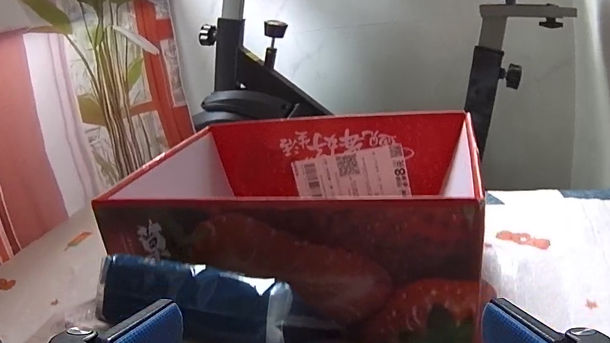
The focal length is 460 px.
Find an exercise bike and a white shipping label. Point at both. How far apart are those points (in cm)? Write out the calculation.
Exercise bike: at (249, 89), depth ≈ 105.8 cm
White shipping label: at (365, 172), depth ≈ 51.1 cm
Difference across the image ≈ 32.2 cm
Depth difference = 105.8 - 51.1 = 54.7 cm
Total distance = √(difference across the image² + depth difference²) = √(32.2² + 54.7²) = 63.5 cm
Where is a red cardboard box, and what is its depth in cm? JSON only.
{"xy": [365, 211], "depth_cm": 28.6}
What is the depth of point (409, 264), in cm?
29.4
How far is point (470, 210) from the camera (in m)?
0.269
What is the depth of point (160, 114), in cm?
88.6
